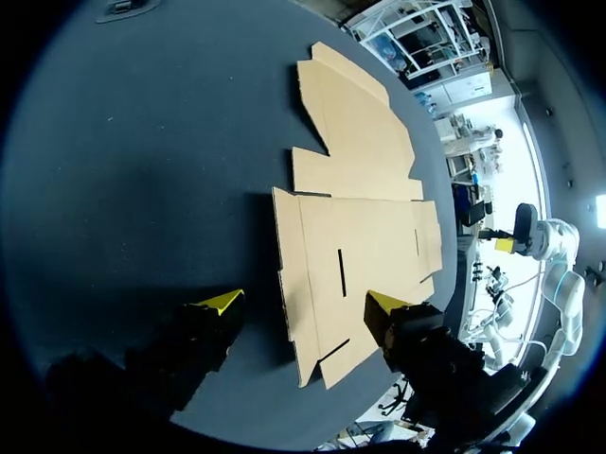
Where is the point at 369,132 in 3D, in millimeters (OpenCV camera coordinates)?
(84, -116, 232)

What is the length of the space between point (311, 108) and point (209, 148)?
0.350ft

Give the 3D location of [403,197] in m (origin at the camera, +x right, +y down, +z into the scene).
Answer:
(0.148, -0.037, 0.273)

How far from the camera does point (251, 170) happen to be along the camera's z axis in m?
0.132

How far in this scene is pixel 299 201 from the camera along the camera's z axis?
14.8 cm

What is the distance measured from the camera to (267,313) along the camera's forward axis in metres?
0.129

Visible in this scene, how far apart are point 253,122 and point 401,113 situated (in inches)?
14.18

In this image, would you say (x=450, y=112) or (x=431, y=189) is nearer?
(x=431, y=189)

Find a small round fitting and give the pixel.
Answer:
(125, 7)

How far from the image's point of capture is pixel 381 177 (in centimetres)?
23.4

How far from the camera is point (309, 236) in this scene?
0.151 m

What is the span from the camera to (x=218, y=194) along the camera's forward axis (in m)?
0.116

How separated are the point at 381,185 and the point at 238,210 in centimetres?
17.9

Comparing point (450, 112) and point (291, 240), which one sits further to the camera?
point (450, 112)

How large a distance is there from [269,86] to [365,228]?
0.168 metres

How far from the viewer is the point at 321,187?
168 millimetres

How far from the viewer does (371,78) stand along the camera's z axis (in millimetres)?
271

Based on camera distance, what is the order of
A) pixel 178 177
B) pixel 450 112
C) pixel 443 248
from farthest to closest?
pixel 450 112
pixel 443 248
pixel 178 177
